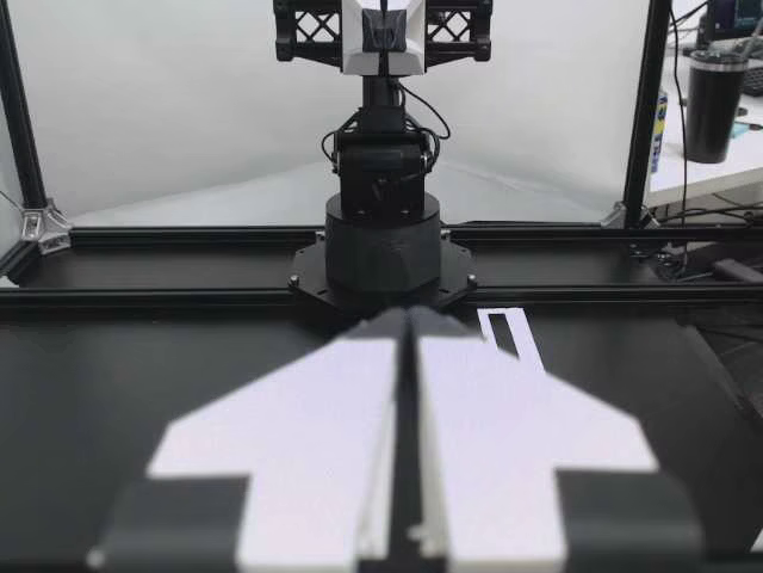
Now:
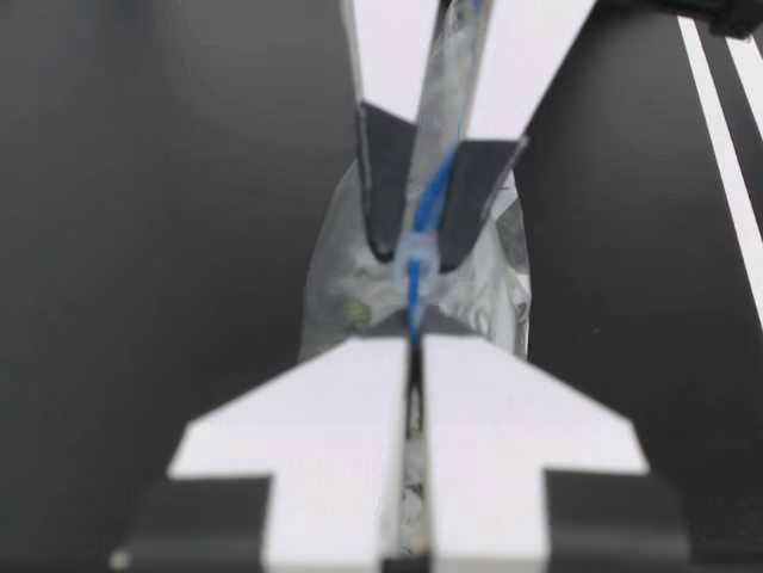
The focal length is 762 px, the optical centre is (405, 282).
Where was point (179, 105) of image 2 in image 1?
[122, 441]
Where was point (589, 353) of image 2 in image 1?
out of view
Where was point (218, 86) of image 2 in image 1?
[151, 422]
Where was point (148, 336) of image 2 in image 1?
out of view
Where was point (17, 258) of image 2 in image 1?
out of view
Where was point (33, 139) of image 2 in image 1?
[10, 481]
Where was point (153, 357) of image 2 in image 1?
out of view
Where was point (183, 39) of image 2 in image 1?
[121, 386]
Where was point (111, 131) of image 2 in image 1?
[71, 468]
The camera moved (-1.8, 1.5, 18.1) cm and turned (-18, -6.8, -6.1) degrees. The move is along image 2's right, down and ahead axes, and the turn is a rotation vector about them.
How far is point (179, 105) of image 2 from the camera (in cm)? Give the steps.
Same point in image 1: (122, 441)
Lens distortion: small
Without the rotation = (122, 441) rotated by (18, 6.8, 6.1) degrees = (222, 173)
Disparity in y = 173 - 105 = 68 px
Pixels from centre = 173 - 282 = -109 px
Depth = (focal length * move down - pixels from centre * move ahead) / disparity = (762 * 1.5 - (-109) * 18.1) / 68 = (1143 - (-1972.9)) / 68 = 3115.9 / 68 = 45.8 cm
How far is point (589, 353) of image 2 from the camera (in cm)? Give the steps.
Same point in image 1: out of view, so can't triangulate
Depth ≈ 33.7 cm
